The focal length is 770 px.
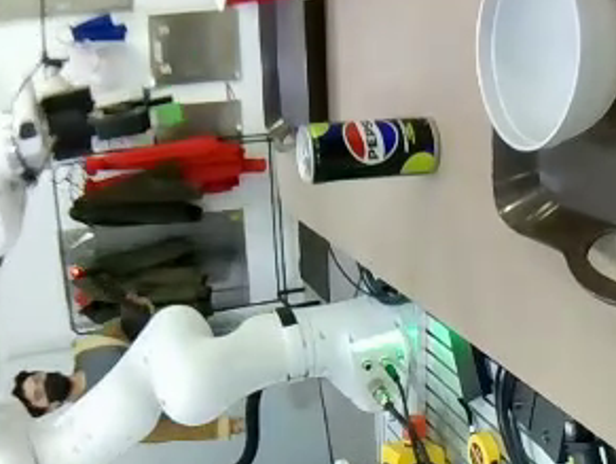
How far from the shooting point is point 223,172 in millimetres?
4558

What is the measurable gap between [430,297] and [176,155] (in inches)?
151.19

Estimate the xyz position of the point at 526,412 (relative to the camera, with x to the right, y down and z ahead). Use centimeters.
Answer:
(24.0, 19.7, 80.6)

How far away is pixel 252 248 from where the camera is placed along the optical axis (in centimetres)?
478.2

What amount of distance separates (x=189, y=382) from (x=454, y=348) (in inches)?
14.74

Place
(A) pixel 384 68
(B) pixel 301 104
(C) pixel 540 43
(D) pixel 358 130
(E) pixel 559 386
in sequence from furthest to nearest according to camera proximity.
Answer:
(B) pixel 301 104 → (A) pixel 384 68 → (D) pixel 358 130 → (E) pixel 559 386 → (C) pixel 540 43

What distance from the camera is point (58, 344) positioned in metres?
4.543

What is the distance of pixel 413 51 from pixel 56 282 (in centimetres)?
415.3

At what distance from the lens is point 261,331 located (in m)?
1.134

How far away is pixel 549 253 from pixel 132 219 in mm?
4152

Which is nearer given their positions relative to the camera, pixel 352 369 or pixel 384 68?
pixel 384 68

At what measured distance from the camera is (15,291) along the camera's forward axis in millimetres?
4429

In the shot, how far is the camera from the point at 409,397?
3.722 ft

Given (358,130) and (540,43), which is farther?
(358,130)

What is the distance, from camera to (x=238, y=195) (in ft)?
15.504

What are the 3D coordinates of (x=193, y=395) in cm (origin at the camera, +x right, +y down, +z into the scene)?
(-16.6, 22.7, 106.6)

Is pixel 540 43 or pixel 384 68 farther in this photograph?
pixel 384 68

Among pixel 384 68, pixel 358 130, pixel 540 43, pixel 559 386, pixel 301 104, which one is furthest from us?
pixel 301 104

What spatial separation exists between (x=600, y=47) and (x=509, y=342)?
0.277 m

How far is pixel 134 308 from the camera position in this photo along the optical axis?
462.0 cm

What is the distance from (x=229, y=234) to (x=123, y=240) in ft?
2.148

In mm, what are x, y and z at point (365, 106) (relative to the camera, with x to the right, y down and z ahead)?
(60, -138, 835)

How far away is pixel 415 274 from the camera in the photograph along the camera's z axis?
741 mm
